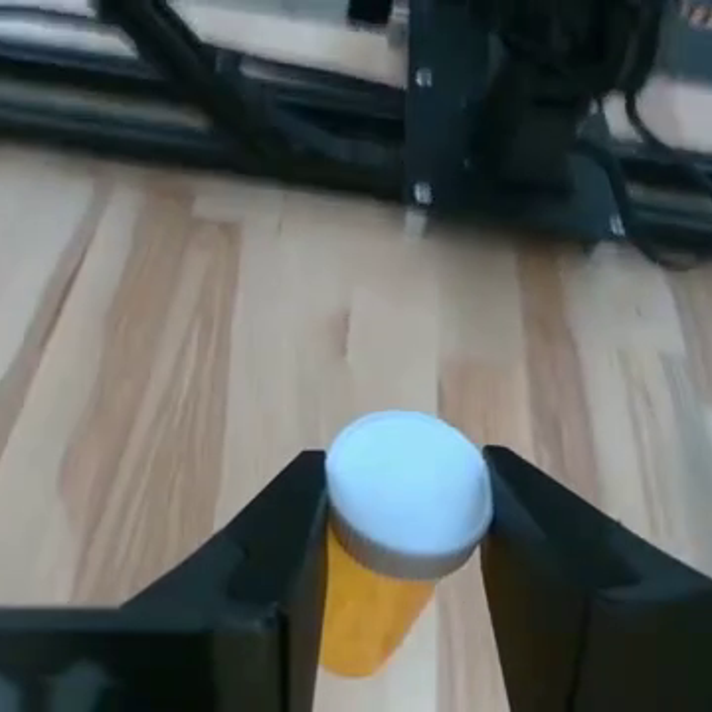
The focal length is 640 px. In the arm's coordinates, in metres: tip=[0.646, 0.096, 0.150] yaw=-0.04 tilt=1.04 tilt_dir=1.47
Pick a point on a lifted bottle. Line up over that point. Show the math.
Lifted bottle: pixel (392, 534)
Going straight down, the gripper lands at: (373, 469)
Gap right in the picture ≈ 0.000 m
Gap up in the picture ≈ -0.016 m
Picture right, in the arm's axes = (cos(yaw), sin(yaw)) = (cos(-0.04), sin(-0.04)) = (0.999, -0.040)
Picture up, in the arm's axes = (-sin(yaw), cos(yaw)) = (0.040, 0.999)
Move = gap right × picture right + gap up × picture up = 0.000 × (0.999, -0.040) + (-0.016) × (0.040, 0.999) = (-0.001, -0.016) m
New position = tip + move = (0.646, 0.096) + (-0.001, -0.016) = (0.645, 0.080) m
Distance to move = √((-0.001)² + (-0.016)²) = 0.016 m
Lined up to begin with (within 0.02 m)? 0.016 < 0.02, so yes
